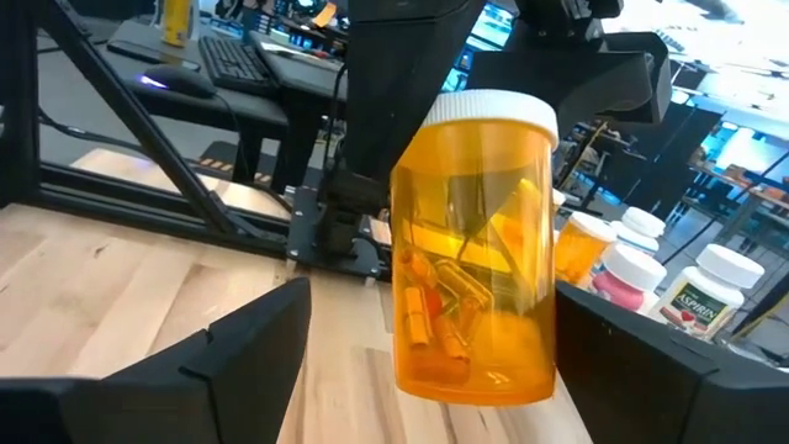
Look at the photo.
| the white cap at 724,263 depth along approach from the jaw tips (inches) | 9 |
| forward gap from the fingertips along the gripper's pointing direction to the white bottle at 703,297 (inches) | 9 |
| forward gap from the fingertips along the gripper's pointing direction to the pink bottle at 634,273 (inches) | 7 |
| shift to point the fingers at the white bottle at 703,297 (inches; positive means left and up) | [-11, -5] |
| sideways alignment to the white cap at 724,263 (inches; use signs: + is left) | -11 |
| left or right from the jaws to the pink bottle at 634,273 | right |
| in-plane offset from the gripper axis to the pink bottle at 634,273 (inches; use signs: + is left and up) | [-7, -3] |
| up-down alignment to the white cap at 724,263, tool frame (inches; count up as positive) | -4 |
